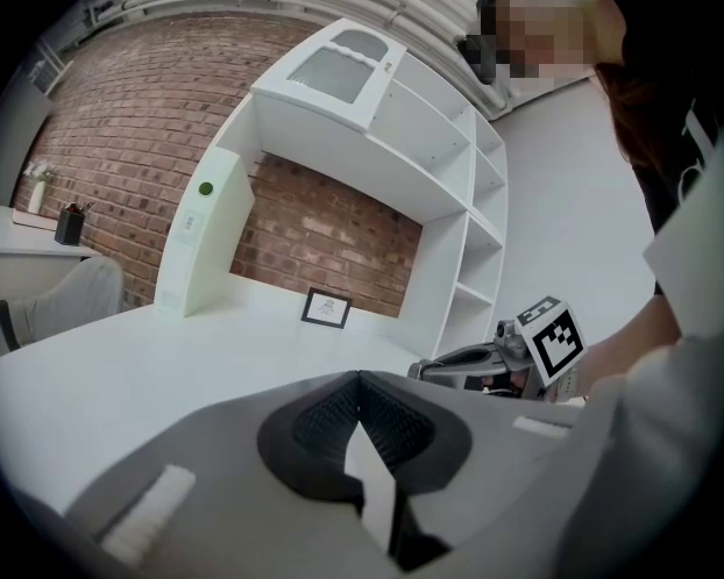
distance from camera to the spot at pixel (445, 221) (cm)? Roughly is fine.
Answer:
60 centimeters
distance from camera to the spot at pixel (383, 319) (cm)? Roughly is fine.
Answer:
69 centimeters
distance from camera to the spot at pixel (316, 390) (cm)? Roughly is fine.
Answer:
7 centimeters
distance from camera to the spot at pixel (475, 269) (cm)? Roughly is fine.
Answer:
72 centimeters
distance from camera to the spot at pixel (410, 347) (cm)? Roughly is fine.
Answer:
60 centimeters
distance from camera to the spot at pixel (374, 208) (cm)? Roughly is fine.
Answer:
71 centimeters
